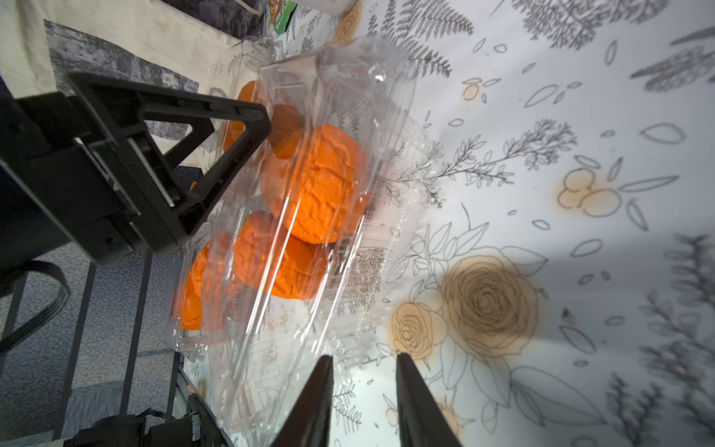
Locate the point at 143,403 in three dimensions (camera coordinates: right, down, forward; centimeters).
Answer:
(-48.9, 37.3, 56.1)

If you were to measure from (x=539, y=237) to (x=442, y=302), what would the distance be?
49 mm

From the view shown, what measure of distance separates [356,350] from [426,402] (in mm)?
96

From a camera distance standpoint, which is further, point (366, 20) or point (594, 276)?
point (366, 20)

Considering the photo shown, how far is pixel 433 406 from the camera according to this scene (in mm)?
69

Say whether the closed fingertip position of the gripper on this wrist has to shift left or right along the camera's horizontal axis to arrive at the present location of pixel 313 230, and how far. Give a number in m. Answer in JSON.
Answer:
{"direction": "left", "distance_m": 0.028}

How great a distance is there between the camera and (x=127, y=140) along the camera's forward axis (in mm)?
95

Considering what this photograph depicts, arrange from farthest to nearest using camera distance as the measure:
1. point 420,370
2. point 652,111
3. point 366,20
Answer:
point 366,20
point 420,370
point 652,111

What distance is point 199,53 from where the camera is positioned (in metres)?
0.389

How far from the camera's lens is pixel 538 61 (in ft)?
0.339

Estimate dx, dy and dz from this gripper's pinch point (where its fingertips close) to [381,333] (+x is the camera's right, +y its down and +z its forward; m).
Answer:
(0.011, 0.008, 0.051)

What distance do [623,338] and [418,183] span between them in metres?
0.097

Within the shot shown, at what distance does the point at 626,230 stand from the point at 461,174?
0.060 meters

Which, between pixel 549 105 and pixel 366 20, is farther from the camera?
pixel 366 20

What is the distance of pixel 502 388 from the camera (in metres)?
0.097

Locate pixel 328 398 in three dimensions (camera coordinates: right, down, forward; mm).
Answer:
(-10, 50, 78)

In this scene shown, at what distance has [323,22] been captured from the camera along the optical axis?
261 mm

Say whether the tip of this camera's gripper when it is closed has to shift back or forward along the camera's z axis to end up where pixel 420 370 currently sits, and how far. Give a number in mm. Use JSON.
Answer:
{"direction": "forward", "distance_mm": 28}

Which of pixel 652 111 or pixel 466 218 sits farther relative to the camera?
pixel 466 218

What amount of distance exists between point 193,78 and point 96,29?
0.113 m

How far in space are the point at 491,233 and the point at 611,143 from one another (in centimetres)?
4.7

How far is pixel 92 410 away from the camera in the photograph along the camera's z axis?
511 millimetres

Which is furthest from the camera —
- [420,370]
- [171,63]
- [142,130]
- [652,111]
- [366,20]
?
[171,63]

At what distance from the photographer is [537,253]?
0.310ft

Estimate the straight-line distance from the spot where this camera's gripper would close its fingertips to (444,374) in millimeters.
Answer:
44

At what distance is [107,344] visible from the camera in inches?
21.34

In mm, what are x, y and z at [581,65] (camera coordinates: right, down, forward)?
(82, -55, 93)
